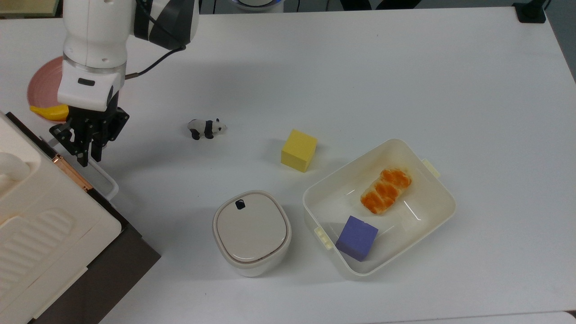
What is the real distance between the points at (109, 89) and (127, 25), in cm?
9.4
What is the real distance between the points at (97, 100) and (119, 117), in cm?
16.6
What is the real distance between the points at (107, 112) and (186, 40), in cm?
17.1
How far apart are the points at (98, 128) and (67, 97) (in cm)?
14.7
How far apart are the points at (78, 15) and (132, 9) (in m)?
0.071
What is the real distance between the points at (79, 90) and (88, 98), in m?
0.016
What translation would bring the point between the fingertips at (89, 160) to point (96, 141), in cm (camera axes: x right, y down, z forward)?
2.1, -3.3, -1.7
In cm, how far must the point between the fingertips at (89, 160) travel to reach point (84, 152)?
4.7
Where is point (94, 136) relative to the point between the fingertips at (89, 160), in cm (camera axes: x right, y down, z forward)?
1.8, -4.3, -1.9
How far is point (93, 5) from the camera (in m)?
0.511
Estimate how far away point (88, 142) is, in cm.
68.5
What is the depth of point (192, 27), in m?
0.635
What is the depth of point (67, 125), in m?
0.645
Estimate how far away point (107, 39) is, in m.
0.546
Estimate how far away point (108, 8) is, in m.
0.519
